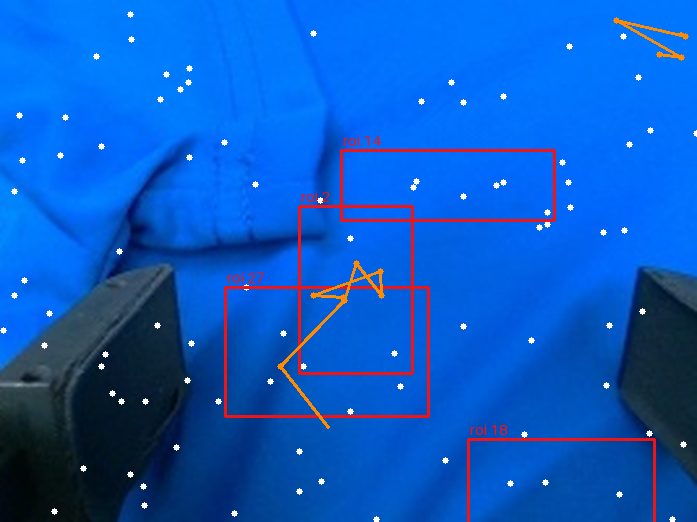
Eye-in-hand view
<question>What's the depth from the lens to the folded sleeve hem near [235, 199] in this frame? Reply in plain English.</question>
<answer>Around 4.6 in.</answer>
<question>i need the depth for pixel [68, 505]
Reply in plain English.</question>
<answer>About 2.6 in.</answer>
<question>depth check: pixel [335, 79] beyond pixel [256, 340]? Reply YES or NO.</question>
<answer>YES</answer>
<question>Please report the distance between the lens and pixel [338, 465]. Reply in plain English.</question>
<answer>About 3.9 in from the camera.</answer>
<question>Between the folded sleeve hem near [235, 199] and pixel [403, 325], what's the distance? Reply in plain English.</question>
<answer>Estimated: 1.7 in.</answer>
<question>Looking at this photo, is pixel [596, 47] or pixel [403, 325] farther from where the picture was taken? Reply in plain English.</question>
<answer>Pixel [596, 47] is deeper.</answer>
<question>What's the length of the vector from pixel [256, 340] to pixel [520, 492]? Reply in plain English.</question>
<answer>About 2.2 in apart.</answer>
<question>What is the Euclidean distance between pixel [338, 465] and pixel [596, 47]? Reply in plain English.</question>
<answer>It comes to 4.7 in.</answer>
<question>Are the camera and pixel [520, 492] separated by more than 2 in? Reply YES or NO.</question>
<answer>YES</answer>
